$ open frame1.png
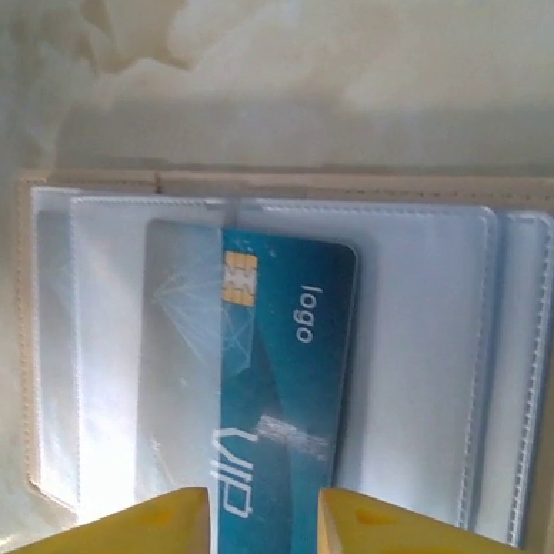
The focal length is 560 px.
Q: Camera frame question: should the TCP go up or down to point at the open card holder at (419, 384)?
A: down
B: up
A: B: up
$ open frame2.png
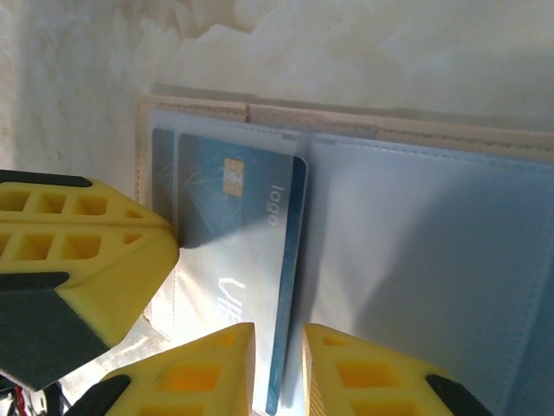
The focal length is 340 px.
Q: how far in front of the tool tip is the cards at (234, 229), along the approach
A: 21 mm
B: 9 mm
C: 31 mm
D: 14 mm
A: C: 31 mm
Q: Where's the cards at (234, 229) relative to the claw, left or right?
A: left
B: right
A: A: left
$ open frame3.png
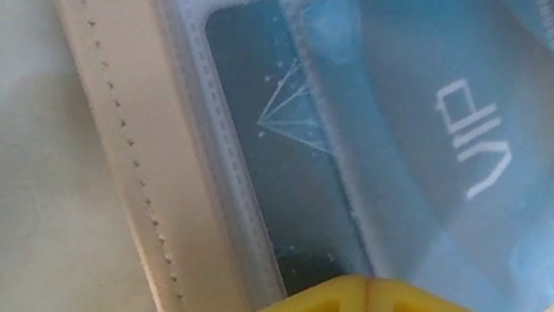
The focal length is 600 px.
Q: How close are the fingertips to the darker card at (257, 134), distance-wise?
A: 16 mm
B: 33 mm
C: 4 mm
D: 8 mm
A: B: 33 mm
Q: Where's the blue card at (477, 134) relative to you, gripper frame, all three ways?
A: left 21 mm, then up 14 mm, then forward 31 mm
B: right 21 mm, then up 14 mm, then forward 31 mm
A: B: right 21 mm, then up 14 mm, then forward 31 mm
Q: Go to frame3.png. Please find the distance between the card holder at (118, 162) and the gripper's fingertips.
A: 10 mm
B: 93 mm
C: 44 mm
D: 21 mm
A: C: 44 mm
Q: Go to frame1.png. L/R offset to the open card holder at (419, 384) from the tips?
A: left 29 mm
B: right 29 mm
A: B: right 29 mm
